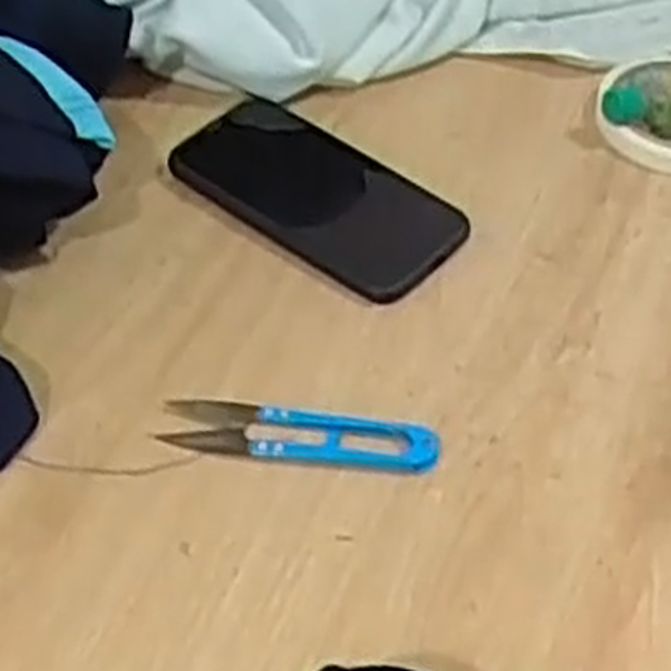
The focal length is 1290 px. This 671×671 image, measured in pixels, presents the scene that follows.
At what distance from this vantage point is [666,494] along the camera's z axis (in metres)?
0.554

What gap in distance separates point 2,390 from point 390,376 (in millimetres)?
173

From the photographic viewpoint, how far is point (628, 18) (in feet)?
2.638

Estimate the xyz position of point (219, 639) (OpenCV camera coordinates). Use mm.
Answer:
(-45, 119, 502)

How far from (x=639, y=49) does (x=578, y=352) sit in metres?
0.277

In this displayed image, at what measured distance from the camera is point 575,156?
2.359 ft

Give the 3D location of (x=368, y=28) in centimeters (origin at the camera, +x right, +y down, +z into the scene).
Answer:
(1.9, -17.6, 74.1)

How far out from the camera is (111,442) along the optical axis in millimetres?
569

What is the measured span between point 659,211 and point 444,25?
0.176 meters

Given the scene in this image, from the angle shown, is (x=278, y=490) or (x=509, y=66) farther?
(x=509, y=66)

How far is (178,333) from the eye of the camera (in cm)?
61.4

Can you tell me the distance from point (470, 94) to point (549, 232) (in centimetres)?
12.2

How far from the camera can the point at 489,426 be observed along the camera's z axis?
1.901 ft

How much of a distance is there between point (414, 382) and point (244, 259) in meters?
0.113

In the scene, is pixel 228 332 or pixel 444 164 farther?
pixel 444 164

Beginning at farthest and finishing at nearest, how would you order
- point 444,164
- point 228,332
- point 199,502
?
point 444,164, point 228,332, point 199,502

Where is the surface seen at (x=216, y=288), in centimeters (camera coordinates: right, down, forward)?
(-5.8, -2.3, 63.2)

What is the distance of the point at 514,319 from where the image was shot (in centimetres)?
62.4

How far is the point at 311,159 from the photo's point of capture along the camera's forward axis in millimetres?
702

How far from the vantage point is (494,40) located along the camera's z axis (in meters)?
0.780

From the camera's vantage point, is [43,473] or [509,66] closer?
[43,473]

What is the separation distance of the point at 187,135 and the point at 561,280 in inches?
8.78

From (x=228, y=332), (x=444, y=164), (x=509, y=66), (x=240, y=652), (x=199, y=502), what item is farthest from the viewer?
(x=509, y=66)
